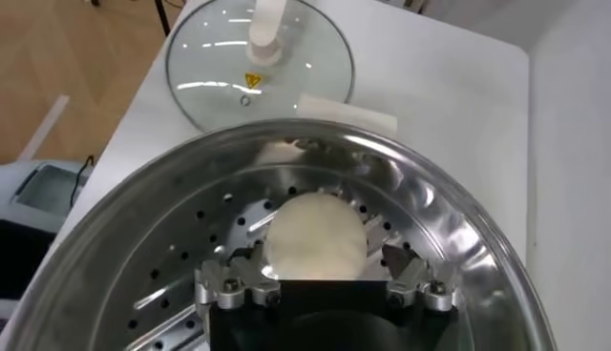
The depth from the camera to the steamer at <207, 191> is 25.5 cm.
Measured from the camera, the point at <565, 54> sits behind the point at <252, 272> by 33.4 cm.
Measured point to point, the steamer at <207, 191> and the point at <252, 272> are 11.4 cm apart.
